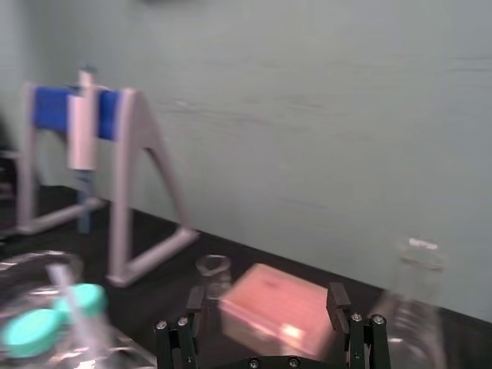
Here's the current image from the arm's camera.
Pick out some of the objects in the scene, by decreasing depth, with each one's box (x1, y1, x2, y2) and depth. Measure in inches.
small glass beaker: [196, 254, 231, 300], 16.9 in
tube with teal cap: [68, 65, 98, 234], 16.6 in
pipette stand: [18, 86, 198, 287], 15.6 in
pink pipette tip box: [219, 264, 334, 360], 13.0 in
clear glass beaker: [0, 251, 83, 325], 12.4 in
clear glass beaker: [371, 239, 446, 369], 11.0 in
tube with teal cap: [52, 284, 114, 350], 9.9 in
tube with teal cap: [0, 309, 67, 369], 8.5 in

